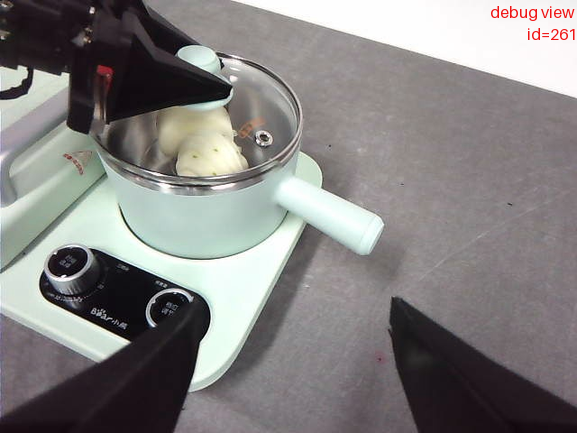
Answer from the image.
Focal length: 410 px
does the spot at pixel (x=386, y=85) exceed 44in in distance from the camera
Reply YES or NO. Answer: NO
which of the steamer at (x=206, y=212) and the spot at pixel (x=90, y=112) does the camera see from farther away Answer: steamer at (x=206, y=212)
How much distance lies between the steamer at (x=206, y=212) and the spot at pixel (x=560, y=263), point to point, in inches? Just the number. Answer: 14.9
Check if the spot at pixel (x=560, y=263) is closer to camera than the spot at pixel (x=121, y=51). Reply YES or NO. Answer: NO
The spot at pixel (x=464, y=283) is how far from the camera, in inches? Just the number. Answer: 16.1
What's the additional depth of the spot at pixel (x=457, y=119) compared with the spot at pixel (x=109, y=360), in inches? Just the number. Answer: 19.5
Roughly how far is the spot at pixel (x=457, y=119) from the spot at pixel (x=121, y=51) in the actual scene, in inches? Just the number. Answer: 19.1
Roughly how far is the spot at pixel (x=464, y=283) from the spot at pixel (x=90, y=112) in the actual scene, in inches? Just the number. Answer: 14.1
